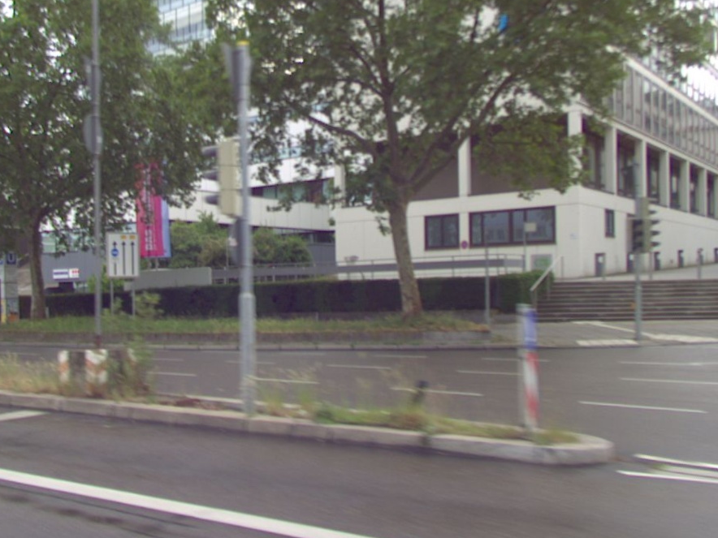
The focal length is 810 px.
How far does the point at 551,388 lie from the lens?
582 inches

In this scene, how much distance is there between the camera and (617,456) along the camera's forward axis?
7.89m

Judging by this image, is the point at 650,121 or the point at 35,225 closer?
the point at 35,225

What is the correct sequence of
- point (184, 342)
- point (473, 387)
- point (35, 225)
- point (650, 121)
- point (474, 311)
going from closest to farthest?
1. point (473, 387)
2. point (184, 342)
3. point (474, 311)
4. point (35, 225)
5. point (650, 121)

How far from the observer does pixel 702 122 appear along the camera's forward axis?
5882cm

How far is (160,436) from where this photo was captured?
9.59 metres

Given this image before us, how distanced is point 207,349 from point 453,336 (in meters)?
7.73

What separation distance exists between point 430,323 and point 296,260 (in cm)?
2646

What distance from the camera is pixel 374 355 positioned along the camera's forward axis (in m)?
23.5

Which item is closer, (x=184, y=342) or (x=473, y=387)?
(x=473, y=387)

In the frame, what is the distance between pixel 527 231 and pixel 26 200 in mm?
20244

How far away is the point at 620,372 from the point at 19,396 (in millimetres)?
11568

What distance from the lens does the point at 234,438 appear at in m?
9.04

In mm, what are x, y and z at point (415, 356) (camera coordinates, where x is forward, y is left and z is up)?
(23247, -1505, -2394)

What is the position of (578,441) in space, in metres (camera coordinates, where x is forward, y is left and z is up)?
(7.94, -2.00, -1.57)

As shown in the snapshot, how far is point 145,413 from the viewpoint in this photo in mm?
10329

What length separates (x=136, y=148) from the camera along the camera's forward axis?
1254 inches

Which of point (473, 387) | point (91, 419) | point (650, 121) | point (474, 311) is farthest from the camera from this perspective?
point (650, 121)

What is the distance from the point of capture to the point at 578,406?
12244 millimetres

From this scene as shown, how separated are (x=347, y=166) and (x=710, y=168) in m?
42.6

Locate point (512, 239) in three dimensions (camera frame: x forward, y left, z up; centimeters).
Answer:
(3841, -677, 125)

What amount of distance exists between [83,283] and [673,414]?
5118 cm

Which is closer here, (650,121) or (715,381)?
(715,381)
